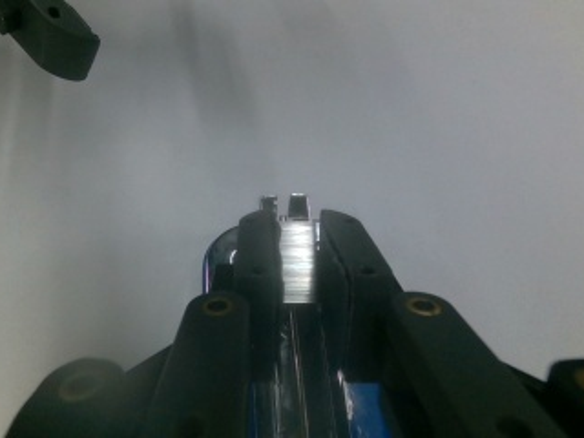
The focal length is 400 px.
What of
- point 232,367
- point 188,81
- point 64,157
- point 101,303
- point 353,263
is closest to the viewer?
point 232,367

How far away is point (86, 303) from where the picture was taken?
0.463 ft

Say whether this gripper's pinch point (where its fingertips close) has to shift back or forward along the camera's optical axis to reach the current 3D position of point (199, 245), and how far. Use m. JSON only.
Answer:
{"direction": "forward", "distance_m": 0.042}

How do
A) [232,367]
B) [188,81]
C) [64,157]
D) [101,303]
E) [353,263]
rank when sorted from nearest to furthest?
[232,367] → [353,263] → [101,303] → [64,157] → [188,81]

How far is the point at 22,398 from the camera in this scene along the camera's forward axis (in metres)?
0.125

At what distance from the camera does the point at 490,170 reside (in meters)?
0.177

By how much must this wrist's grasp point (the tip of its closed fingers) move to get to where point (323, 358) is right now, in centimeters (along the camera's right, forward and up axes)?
(0.7, -3.2, -2.2)

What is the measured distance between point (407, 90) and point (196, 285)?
13.9 cm

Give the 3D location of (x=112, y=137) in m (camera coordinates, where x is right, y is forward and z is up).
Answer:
(-0.084, 0.179, 0.038)

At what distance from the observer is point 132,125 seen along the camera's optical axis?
183mm

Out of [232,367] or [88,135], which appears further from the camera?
[88,135]

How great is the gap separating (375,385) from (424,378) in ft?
0.072

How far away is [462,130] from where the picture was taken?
188 millimetres

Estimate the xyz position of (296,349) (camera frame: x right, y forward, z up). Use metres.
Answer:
(0.001, 0.082, -0.027)

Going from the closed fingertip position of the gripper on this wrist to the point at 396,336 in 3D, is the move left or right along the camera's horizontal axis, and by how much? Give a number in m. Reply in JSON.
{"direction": "right", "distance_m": 0.017}

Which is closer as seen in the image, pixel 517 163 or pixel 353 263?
pixel 353 263

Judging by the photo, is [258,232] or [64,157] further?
[64,157]

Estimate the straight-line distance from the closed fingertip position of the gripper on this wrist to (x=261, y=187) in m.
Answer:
0.061

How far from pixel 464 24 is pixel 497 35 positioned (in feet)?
0.059

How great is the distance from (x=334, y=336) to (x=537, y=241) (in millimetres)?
121

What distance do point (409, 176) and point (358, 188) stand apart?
0.023 meters

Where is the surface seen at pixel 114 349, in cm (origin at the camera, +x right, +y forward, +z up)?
(-6.2, 13.4, -4.6)

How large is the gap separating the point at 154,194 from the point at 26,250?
5.5 centimetres

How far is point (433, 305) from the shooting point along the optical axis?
0.070 meters

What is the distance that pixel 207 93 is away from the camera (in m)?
0.194

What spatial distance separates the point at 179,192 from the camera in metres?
0.166

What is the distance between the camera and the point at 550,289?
0.152 meters
